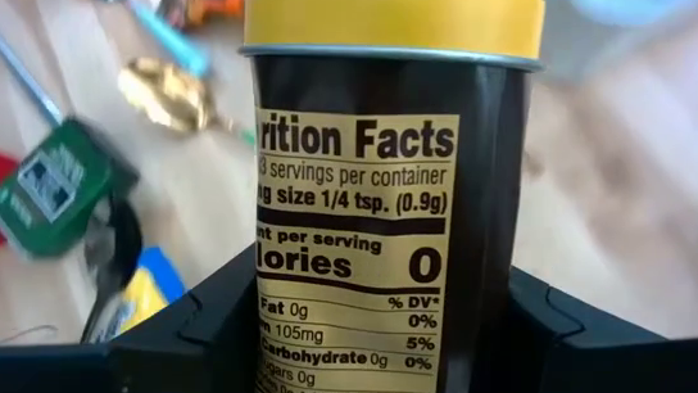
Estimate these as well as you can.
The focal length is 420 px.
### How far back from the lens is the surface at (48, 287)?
0.28 m

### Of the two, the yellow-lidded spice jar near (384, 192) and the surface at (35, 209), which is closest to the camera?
the yellow-lidded spice jar near (384, 192)

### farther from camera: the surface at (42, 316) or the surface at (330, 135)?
the surface at (42, 316)

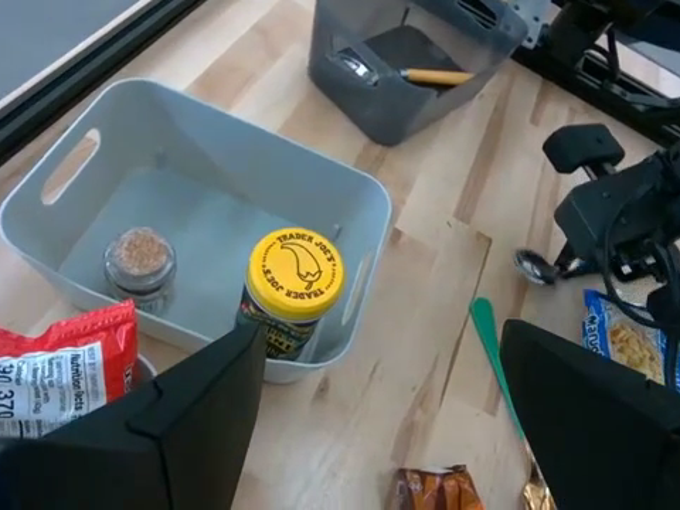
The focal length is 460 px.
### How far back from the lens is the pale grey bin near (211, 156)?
0.33 m

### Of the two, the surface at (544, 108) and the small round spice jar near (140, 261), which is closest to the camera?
the small round spice jar near (140, 261)

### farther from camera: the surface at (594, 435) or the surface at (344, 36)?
the surface at (344, 36)

